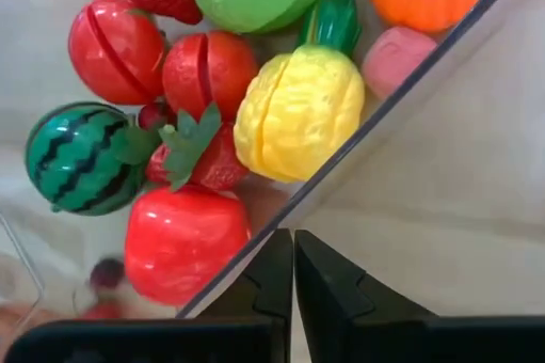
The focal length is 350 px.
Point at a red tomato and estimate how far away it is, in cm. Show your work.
Location: (189, 227)
Opposite edges: (170, 304), (199, 188)
Size in the image = √((199 − 170)² + (304 − 188)²) = 120 px
Real size ≈ 5.3 cm
Depth = focal length × real size / size in the image = 350 × 5.3 / 120 = 15.5 cm
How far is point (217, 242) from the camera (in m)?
0.152
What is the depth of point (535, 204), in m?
0.132
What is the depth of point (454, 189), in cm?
14.5
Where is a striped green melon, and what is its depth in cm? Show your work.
Location: (87, 182)
Opposite edges: (64, 105), (101, 213)
Size in the image = √((101 − 64)² + (213 − 105)²) = 114 px
Real size ≈ 5.9 cm
Depth = focal length × real size / size in the image = 350 × 5.9 / 114 = 18.1 cm
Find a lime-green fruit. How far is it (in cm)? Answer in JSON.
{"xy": [243, 13], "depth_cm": 14.5}
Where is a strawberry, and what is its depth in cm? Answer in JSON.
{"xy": [208, 168], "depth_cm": 16.1}
